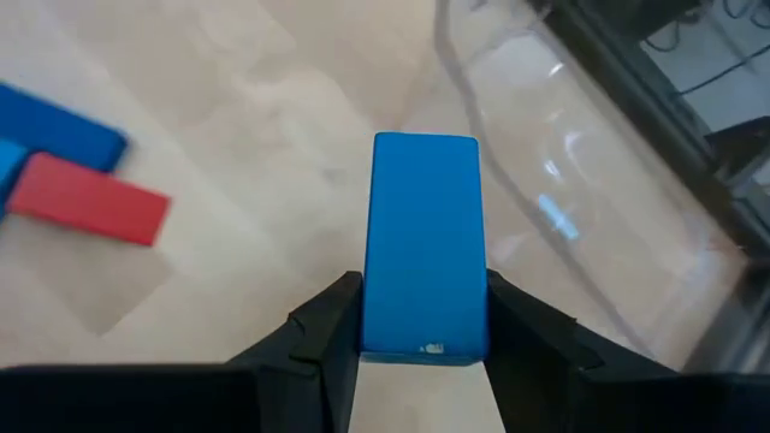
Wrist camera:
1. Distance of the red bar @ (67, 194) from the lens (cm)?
19 cm
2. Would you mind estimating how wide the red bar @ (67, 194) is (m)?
0.03 m
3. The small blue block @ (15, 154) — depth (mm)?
186 mm
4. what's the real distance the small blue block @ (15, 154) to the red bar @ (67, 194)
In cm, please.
3 cm
